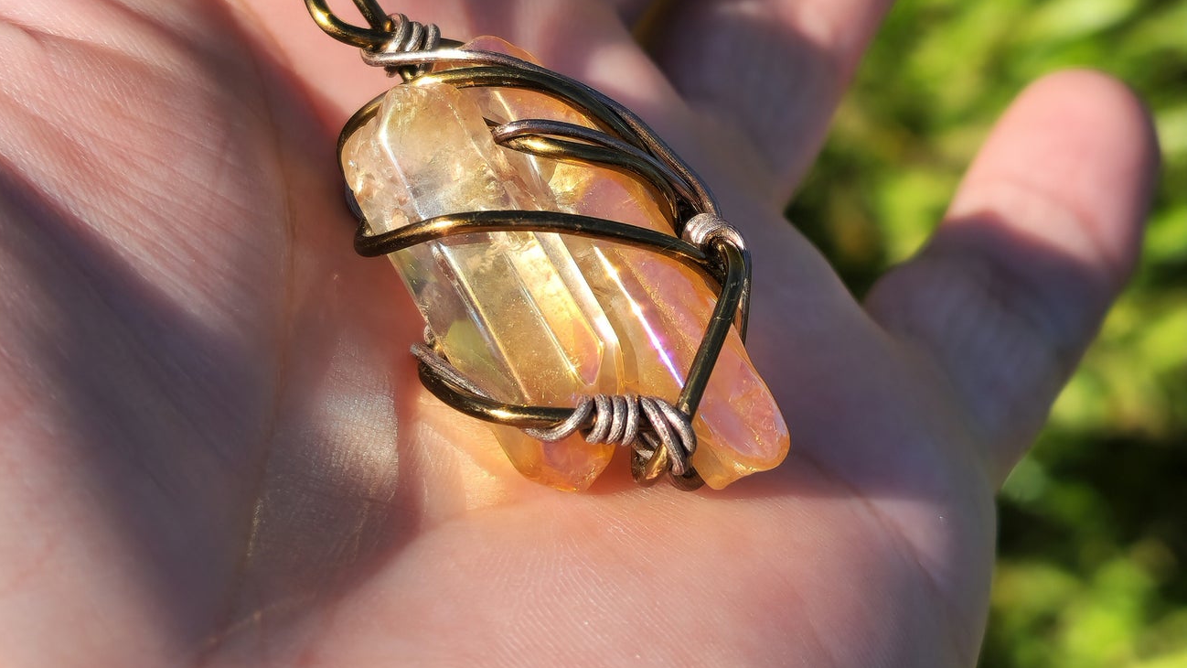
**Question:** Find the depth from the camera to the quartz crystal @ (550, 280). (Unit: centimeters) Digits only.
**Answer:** 16.2

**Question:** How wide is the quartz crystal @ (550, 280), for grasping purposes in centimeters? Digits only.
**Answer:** 1.9

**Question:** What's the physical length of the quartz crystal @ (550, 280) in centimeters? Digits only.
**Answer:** 3.6

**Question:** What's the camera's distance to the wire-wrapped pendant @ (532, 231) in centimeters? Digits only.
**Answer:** 16.0

